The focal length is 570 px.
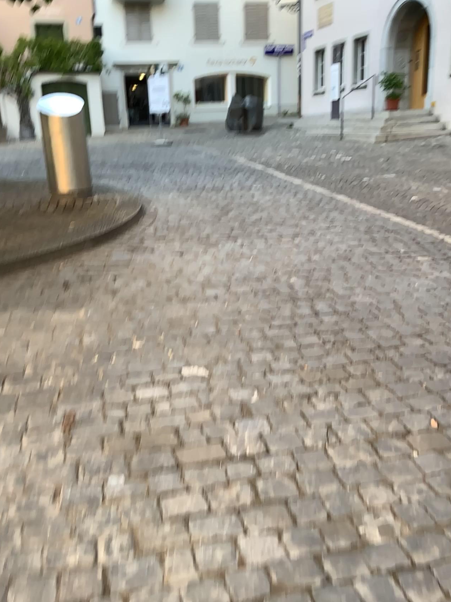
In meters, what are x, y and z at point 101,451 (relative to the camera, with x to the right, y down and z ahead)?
(-0.48, 0.59, 2.21)

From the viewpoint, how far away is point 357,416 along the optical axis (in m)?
2.51

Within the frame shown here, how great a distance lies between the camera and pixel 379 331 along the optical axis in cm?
342

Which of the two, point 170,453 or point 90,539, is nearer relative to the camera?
point 90,539

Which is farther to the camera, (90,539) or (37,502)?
(37,502)

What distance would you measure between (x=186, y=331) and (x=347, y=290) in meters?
1.34

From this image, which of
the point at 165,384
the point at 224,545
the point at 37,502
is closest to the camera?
the point at 224,545

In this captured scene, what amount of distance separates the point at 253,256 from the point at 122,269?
113 cm

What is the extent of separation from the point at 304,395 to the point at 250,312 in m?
1.06

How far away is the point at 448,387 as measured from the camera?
2799 millimetres

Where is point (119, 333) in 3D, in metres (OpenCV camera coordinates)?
(-0.61, 0.19, 3.28)

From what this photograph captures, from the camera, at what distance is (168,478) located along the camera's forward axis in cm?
207

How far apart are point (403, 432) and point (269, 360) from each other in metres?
0.83

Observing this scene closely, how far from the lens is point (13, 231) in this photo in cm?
479

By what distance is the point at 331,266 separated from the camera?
15.0 ft

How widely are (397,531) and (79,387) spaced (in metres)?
1.54

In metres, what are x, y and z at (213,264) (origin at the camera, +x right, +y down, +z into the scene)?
(-0.10, -0.30, 4.56)

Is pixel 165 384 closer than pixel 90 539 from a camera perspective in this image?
No

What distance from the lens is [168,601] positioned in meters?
1.57

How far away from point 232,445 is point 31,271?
100 inches

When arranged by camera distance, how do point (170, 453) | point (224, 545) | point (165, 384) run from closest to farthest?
point (224, 545) < point (170, 453) < point (165, 384)

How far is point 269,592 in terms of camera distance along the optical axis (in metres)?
1.61

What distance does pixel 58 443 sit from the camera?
7.37ft
